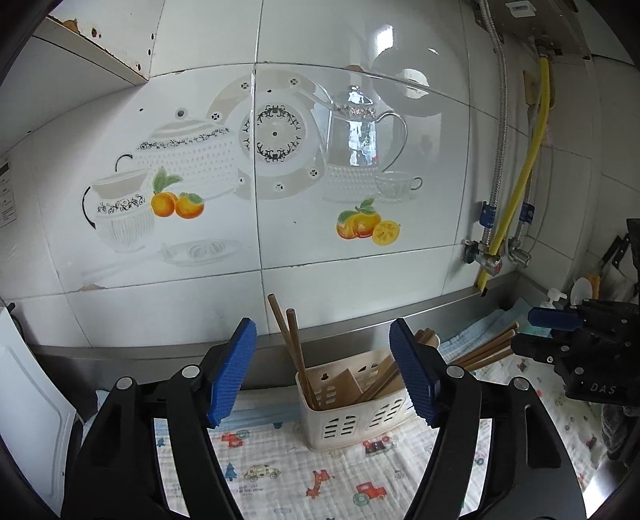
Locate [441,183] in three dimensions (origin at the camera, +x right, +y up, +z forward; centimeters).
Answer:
(18.1, 11.6, 33.6)

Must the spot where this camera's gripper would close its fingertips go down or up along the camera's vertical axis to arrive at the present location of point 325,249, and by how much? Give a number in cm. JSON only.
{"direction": "up", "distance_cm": 4.7}

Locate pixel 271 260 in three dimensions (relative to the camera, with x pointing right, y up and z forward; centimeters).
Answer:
(-6.4, -0.2, 30.3)

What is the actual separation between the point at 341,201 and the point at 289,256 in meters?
0.095

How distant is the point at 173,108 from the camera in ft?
0.622

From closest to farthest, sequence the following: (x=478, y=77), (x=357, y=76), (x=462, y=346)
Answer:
(x=357, y=76), (x=478, y=77), (x=462, y=346)

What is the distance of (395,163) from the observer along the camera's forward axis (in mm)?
299

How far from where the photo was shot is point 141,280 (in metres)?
0.253

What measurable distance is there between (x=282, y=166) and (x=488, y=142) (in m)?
0.366

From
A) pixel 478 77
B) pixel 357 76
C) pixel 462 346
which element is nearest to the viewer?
pixel 357 76

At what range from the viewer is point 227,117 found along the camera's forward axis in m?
0.216

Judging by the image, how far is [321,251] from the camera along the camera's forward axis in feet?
1.050

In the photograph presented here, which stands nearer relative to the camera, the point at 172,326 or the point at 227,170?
the point at 227,170

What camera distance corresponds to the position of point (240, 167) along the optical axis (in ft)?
0.803

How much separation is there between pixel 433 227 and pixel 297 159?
23.9cm

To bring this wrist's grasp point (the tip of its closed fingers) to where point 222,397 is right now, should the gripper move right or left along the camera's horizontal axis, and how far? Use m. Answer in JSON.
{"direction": "left", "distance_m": 0.037}

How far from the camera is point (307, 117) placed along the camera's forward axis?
0.243m

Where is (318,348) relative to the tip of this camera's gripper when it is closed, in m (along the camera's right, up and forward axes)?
(-0.007, -0.100, 0.226)

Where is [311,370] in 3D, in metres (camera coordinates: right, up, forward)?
(-0.013, -0.126, 0.259)

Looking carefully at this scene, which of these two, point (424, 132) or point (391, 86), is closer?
point (391, 86)

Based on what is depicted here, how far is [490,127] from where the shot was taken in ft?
1.052

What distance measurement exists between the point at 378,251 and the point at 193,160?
0.886 feet

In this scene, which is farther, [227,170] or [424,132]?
[424,132]

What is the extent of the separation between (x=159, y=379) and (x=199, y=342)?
101 millimetres

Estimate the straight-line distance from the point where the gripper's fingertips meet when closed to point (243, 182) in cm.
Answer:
19.1

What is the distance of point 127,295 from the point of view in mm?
252

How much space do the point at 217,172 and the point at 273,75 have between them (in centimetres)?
12.4
